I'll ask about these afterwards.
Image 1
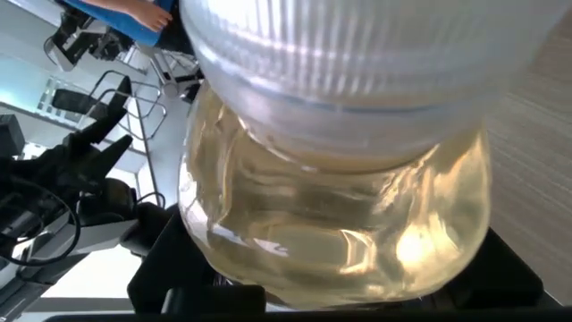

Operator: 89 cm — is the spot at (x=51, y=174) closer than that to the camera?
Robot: yes
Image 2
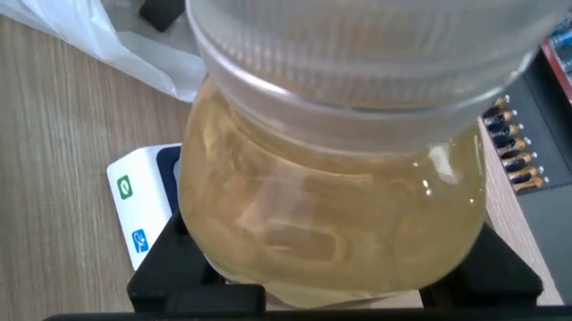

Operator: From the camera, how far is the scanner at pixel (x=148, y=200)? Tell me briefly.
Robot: I'd estimate 22.5 cm.
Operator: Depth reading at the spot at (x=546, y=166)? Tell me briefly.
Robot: The spot at (x=546, y=166) sits about 147.2 cm away.
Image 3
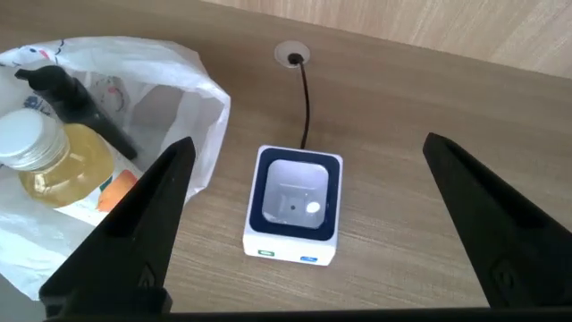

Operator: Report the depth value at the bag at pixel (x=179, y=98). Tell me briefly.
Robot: It's roughly 40.3 cm from the lens.
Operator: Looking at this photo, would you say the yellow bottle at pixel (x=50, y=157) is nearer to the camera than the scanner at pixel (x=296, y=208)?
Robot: yes
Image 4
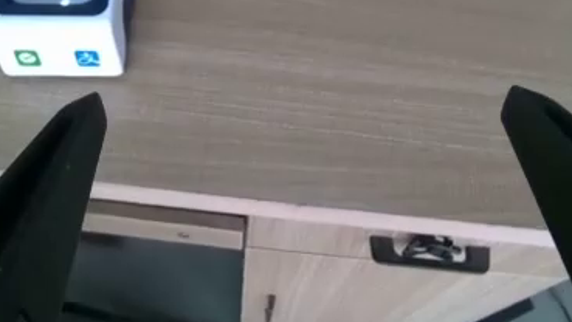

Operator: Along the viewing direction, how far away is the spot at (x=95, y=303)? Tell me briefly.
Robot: It's 98.7 cm away.
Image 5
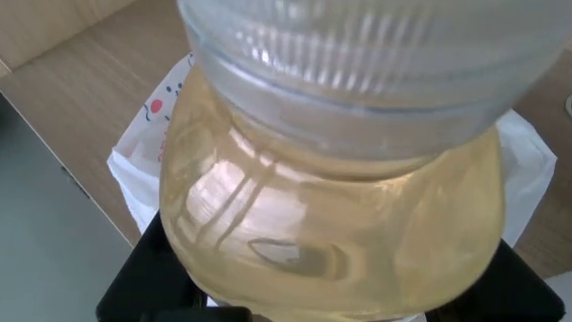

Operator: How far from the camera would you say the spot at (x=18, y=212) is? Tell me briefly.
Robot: The depth is 113.2 cm.
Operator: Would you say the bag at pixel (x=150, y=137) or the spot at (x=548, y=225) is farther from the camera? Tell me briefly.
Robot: The spot at (x=548, y=225), it's more distant.
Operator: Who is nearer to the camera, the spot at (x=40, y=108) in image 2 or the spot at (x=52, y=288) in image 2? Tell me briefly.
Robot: Should be the spot at (x=52, y=288) in image 2.
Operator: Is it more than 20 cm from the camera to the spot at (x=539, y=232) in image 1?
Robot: yes
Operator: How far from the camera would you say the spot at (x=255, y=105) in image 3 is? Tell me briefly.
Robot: Roughly 42.5 cm from the viewpoint.
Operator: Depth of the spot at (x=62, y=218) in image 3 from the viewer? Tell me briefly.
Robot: 26.0 cm.
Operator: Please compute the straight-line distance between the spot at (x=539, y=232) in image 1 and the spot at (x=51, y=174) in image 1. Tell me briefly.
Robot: roughly 56.4 cm
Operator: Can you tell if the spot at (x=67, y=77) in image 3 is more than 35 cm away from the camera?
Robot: no
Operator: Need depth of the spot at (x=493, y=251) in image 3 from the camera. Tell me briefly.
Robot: I'd say 8.0 cm.
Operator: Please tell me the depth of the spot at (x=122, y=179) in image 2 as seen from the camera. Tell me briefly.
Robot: Roughly 23.6 cm.
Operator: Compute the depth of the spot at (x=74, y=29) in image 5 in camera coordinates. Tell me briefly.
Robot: The spot at (x=74, y=29) in image 5 sits about 46.1 cm away.
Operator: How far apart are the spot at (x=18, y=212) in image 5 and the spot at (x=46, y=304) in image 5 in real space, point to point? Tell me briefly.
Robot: It's about 39.1 cm.
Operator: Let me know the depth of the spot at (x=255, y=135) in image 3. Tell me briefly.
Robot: The depth is 40.1 cm.
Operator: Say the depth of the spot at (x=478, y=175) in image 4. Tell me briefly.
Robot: I'd estimate 40.4 cm.
